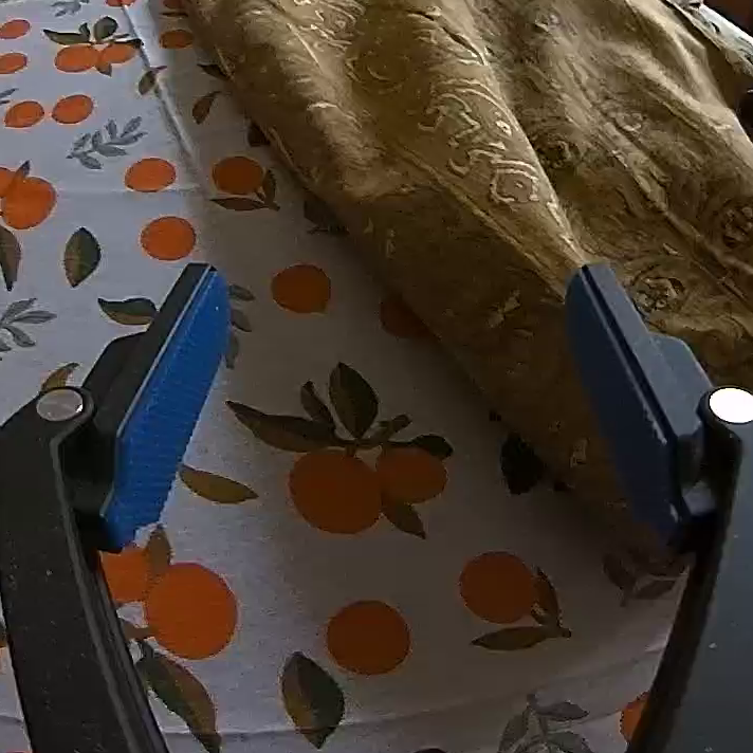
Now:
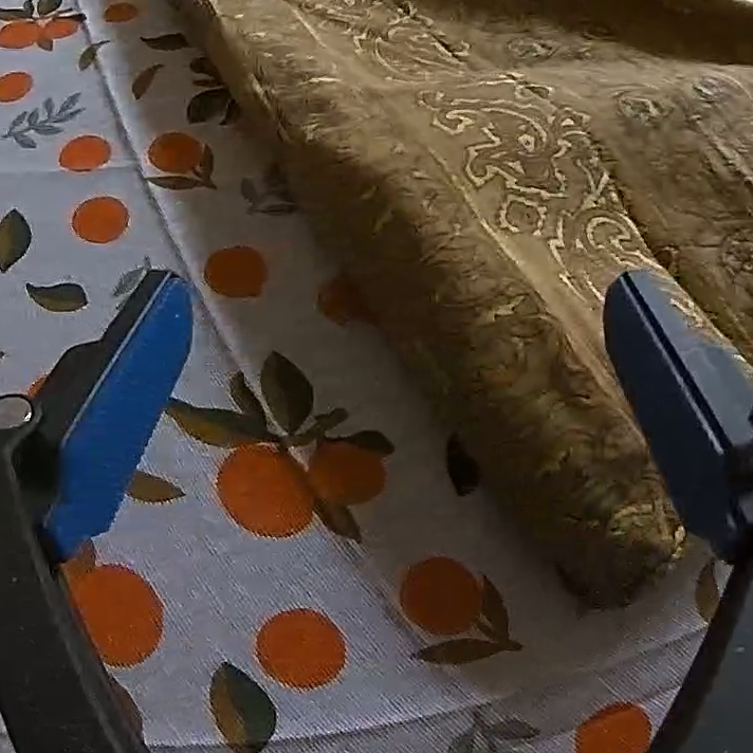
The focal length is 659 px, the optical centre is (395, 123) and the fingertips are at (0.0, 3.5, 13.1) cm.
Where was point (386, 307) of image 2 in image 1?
[433, 320]
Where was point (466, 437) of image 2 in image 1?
[526, 438]
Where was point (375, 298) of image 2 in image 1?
[423, 312]
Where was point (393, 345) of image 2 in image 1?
[448, 356]
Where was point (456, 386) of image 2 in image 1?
[492, 388]
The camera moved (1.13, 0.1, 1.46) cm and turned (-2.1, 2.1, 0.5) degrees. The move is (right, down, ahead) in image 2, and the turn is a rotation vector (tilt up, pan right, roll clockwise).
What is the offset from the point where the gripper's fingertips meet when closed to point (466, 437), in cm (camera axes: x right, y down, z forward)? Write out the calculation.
In image 1: (526, 438)
Lens distortion: too large to triangulate
Depth by eye ≈ 15.1 cm
Right of the camera ≈ 1.8 cm
Down from the camera ≈ 7.9 cm
Offset = (right, down, depth) - fingertips = (1.8, 7.9, 15.1) - (0.0, 3.5, 13.1) = (1.8, 4.4, 2.0) cm
Between the fingers? no
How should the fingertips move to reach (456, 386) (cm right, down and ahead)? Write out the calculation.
In image 1: (492, 388)
Lens distortion: too large to triangulate
Depth by eye ≈ 15.2 cm
Right of the camera ≈ 1.5 cm
Down from the camera ≈ 6.5 cm
Offset = (right, down, depth) - fingertips = (1.5, 6.5, 15.2) - (0.0, 3.5, 13.1) = (1.5, 3.0, 2.1) cm
Between the fingers? no
